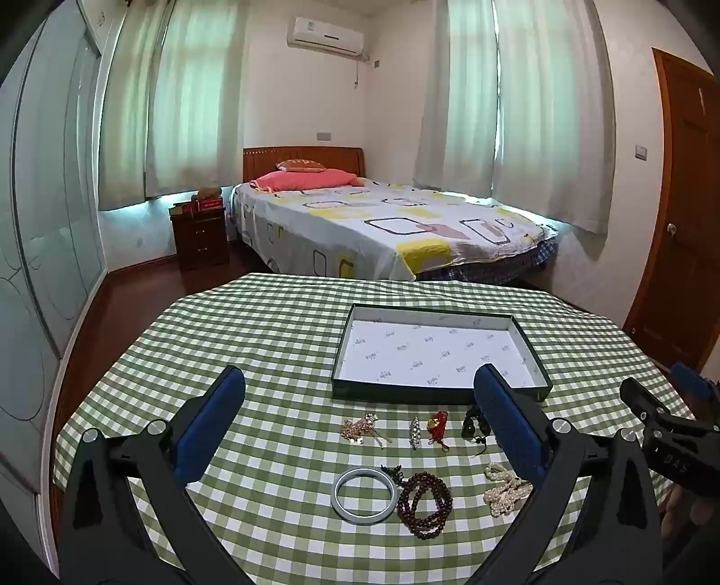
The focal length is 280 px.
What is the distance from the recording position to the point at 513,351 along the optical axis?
0.447 m

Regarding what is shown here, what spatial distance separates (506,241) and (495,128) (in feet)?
3.564

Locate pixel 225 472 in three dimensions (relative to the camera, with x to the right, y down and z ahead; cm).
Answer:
(-15.1, 20.3, 23.4)

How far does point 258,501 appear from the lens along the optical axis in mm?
209

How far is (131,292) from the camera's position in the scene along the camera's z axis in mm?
1549

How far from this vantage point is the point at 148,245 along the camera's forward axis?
1.879 m

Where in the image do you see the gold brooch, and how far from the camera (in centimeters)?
[360, 427], 31.2 centimeters

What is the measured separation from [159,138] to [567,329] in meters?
2.633

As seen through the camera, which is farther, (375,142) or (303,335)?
(375,142)

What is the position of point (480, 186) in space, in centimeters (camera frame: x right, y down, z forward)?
(87.4, -75.3, 179.1)

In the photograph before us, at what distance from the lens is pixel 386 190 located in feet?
6.773

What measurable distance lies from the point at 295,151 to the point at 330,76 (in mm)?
963

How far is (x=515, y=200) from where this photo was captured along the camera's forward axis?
1601 millimetres

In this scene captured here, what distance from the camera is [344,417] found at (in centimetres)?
32.8

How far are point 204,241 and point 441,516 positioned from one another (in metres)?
2.224

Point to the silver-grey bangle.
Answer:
(364,495)

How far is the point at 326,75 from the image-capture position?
7.300 feet

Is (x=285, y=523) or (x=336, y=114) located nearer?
(x=285, y=523)

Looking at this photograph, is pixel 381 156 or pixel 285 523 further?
pixel 381 156
